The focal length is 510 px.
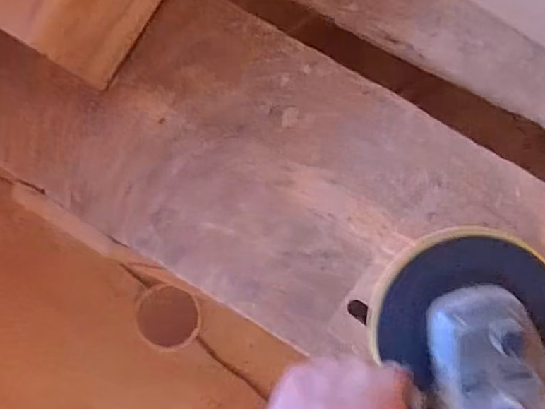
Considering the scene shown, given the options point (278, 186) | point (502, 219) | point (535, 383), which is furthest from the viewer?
point (278, 186)

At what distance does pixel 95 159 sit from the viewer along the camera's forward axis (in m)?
0.681

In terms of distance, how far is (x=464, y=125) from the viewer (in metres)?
1.275

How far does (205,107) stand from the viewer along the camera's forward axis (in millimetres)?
641

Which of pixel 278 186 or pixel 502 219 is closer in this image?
pixel 502 219

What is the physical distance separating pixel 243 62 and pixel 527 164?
0.889 meters

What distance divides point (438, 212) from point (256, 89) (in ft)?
0.841

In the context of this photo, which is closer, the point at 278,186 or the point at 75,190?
the point at 278,186

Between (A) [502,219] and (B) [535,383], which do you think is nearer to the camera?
(B) [535,383]

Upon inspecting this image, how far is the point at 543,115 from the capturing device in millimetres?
547

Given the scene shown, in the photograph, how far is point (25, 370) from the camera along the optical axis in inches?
58.55

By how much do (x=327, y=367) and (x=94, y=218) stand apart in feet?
1.389

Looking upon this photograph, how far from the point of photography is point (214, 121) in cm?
63.4

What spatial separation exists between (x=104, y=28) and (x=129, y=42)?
47mm

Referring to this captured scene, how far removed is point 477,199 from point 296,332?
9.99 inches

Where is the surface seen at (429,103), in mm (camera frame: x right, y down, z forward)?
(409, -257, 1287)

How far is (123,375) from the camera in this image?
1383 millimetres

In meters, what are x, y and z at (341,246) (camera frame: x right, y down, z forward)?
(0.081, 0.049, 0.576)

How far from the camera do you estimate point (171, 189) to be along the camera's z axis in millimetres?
638

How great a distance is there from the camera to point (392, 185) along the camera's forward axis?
0.571m

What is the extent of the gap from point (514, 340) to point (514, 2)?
0.373 m

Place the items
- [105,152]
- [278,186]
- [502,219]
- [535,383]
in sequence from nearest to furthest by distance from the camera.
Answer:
[535,383] < [502,219] < [278,186] < [105,152]

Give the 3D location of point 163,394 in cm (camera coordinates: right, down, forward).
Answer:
(-26.5, 48.8, 134.4)
